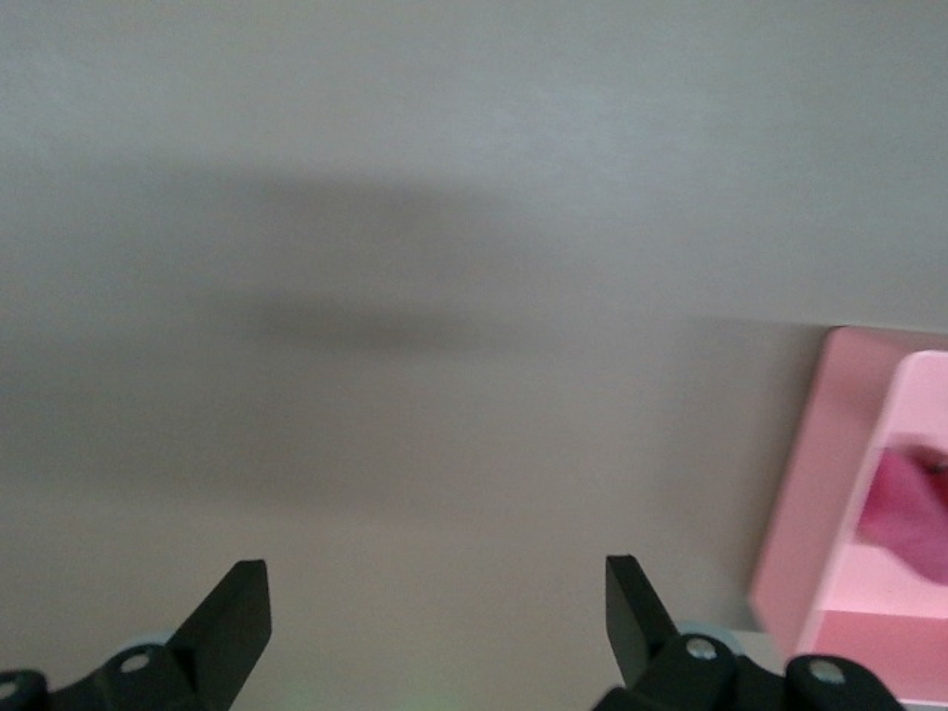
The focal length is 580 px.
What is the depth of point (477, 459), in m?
0.53
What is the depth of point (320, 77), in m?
0.43
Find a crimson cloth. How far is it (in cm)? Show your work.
Position in the image: (899, 516)
Opposite edges: (902, 446), (902, 562)
Size in the image = 562 - 446 = 116 px
True size: about 10.3 cm
Distance = focal length * true size / size in the image = 580 * 10.3 / 116 = 51.5 cm
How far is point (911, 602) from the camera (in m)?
0.58
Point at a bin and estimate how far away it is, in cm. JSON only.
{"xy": [802, 551], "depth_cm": 50.8}
